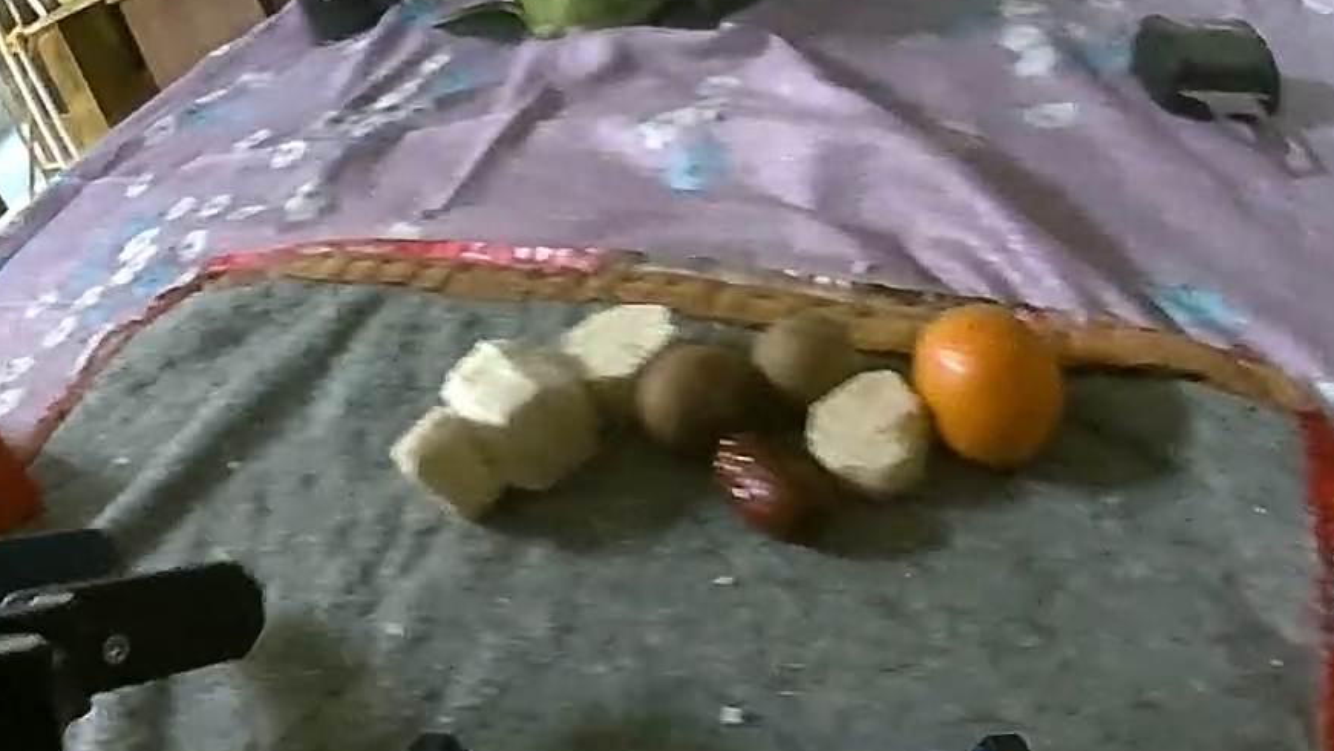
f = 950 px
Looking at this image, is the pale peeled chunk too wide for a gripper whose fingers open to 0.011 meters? Yes
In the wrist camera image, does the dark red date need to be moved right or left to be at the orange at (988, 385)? Right
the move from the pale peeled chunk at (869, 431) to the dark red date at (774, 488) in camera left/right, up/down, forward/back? 0.02 meters to the left, 0.01 meters down and 0.00 meters back
